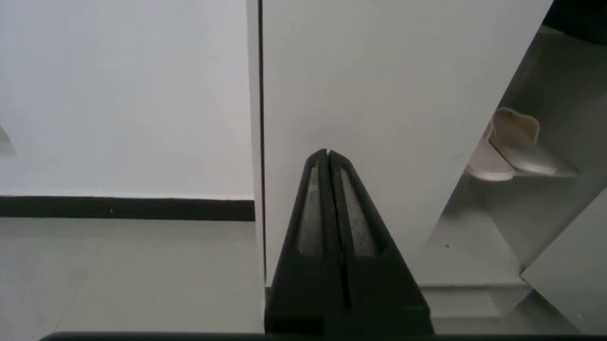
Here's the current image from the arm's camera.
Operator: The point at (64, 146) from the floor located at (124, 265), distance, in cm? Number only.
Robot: 23.1
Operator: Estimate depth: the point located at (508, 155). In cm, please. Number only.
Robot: 38.9
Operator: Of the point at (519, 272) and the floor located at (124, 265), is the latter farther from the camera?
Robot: yes
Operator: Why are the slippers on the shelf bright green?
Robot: The slippers aren't green; they are a pale beige colour.
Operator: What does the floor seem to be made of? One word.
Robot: Tile
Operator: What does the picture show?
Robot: A black gripper points at a white cabinet panel, with pale slippers on a shelf to the right and a light grey floor at the lower left.
